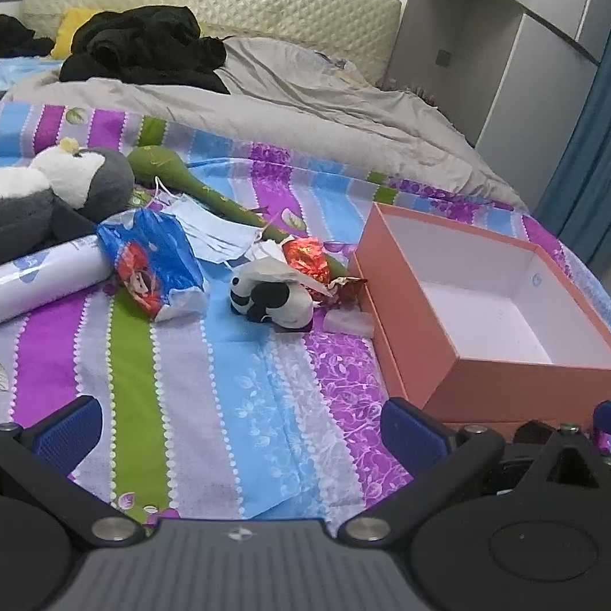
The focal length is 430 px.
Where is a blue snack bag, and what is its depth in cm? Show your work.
Location: (149, 249)
Edges: (124, 284), (190, 246)
Size in the image = √((190 - 124)² + (284 - 246)²) = 76 px
Real size ≈ 9.1 cm
Depth = focal length · real size / size in the image = 430 · 9.1 / 76 = 51.5 cm
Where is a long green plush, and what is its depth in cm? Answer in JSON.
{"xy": [152, 161], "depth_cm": 72.0}
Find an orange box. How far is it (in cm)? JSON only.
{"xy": [484, 332], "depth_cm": 59.2}
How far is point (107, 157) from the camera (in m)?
0.576
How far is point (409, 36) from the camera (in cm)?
187.8
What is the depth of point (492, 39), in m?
1.633
